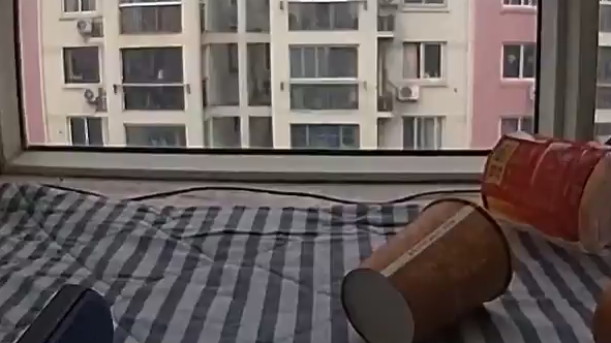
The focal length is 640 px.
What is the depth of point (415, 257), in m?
0.339
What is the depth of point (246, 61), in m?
0.744
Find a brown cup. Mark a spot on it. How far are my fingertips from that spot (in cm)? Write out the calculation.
Where the fingertips would meet: at (373, 268), depth ≈ 13.1 cm
Brown cup: at (449, 262), depth ≈ 34.4 cm
Forward = object depth - fingertip depth = 34.4 - 13.1 = 21.3 cm
Right of the fingertips ≈ 4.1 cm
Down from the fingertips ≈ 5.4 cm
Total distance = sqrt(forward^2 + right^2 + down^2) = sqrt(21.3^2 + 4.1^2 + 5.4^2) = 22.4 cm
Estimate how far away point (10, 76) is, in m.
0.710
